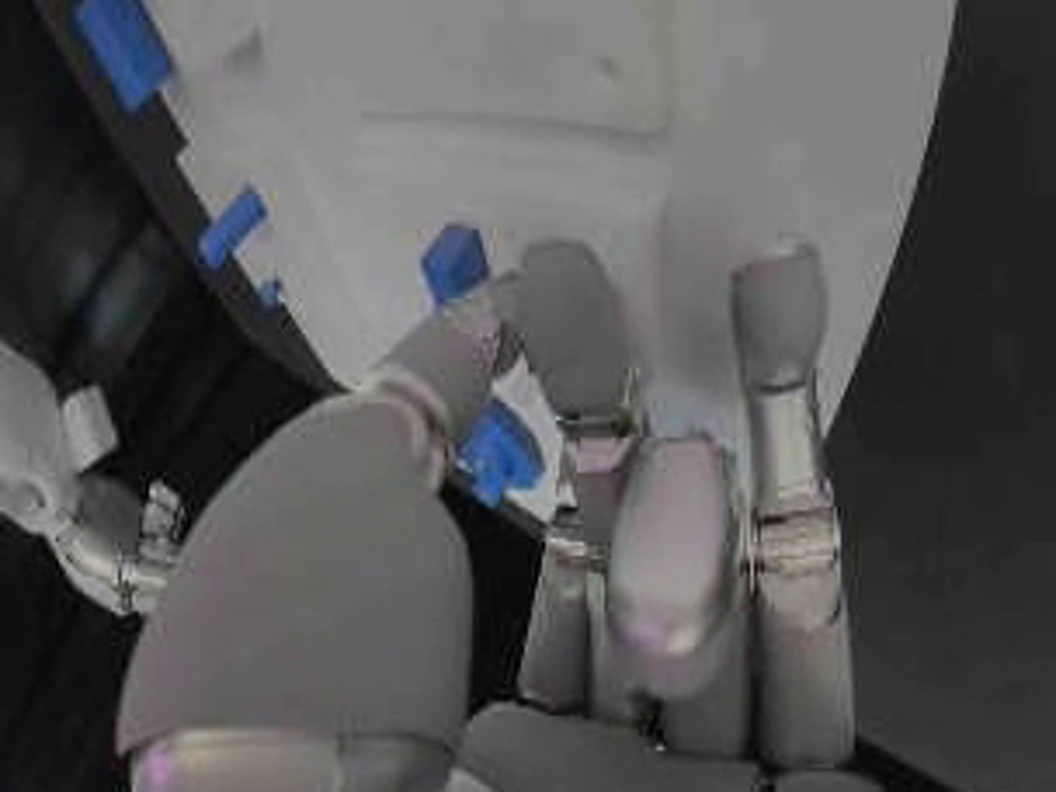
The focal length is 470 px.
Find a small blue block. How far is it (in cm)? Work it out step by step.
Location: (456, 262)
Edges: (425, 277), (482, 244)
Span in pixels = sqrt((482 - 425)^2 + (277 - 244)^2) = 66 px
True span ≈ 1.9 cm
Depth = focal length * true span / span in pixels = 470 * 1.9 / 66 = 13.5 cm
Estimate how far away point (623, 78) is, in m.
0.079
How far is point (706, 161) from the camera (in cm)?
8.8
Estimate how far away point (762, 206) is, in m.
0.086
